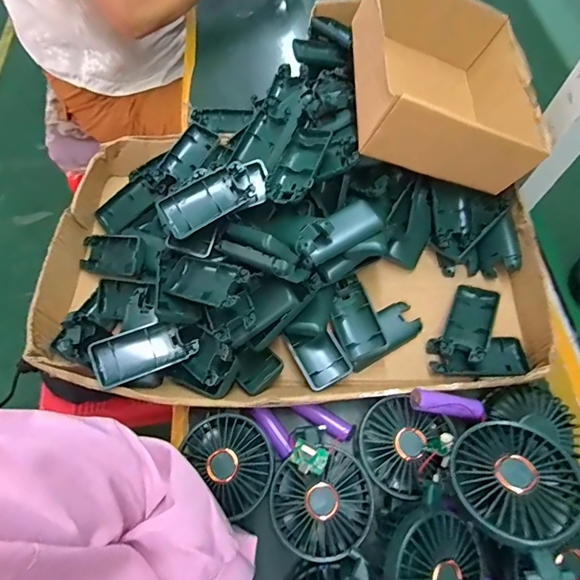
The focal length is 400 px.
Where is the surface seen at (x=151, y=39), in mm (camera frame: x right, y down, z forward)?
(-262, -476, 757)

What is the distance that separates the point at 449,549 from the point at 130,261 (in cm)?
40.4

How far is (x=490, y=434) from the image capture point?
31.5cm

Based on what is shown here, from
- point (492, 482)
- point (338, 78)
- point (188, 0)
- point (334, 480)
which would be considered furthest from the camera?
point (188, 0)

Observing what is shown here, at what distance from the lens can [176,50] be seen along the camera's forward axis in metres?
0.808

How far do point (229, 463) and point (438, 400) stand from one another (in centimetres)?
19.2

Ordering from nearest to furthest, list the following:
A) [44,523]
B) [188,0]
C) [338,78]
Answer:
[44,523] → [338,78] → [188,0]

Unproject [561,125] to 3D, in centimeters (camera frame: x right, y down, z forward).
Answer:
(26.0, -15.8, 37.0)

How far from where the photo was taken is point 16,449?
206mm

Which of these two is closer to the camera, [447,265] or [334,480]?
[334,480]

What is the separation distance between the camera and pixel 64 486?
22.7 cm

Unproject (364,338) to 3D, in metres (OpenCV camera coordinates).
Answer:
(0.078, 0.051, 0.410)

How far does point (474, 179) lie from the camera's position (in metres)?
0.402

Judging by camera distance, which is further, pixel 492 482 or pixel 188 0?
pixel 188 0

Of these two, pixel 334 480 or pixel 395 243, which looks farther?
pixel 395 243

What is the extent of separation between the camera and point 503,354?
0.402 m

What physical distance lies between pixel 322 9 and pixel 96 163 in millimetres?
387

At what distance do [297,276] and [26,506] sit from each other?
248 mm

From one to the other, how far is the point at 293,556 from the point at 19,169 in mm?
1603

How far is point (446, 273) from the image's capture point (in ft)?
1.479

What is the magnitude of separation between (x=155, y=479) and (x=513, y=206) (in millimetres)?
446

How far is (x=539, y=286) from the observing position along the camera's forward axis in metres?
0.389

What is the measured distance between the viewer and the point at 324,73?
0.501 meters
